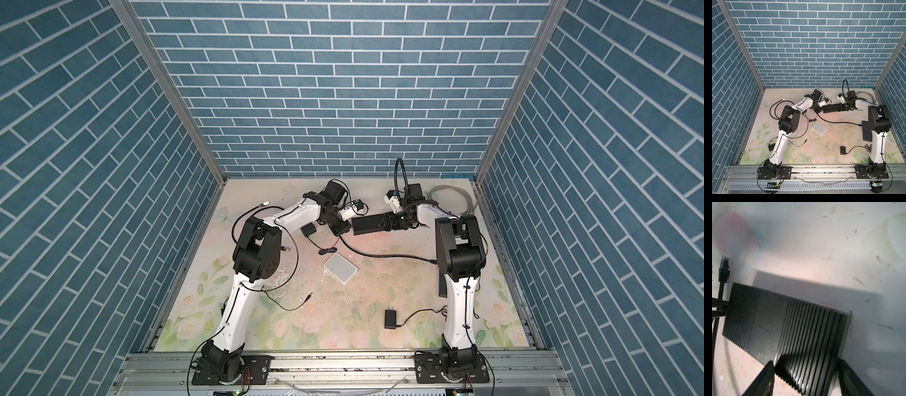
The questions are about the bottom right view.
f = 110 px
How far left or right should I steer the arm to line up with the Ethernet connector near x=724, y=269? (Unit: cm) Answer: Close to 13.2 centimeters left.
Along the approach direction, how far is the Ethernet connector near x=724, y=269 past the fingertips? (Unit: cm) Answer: 12.8 centimeters from the fingertips.
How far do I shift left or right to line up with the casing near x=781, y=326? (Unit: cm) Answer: Around 2.0 centimeters left.
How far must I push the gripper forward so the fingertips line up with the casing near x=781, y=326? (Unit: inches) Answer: Estimated 0.8 inches.
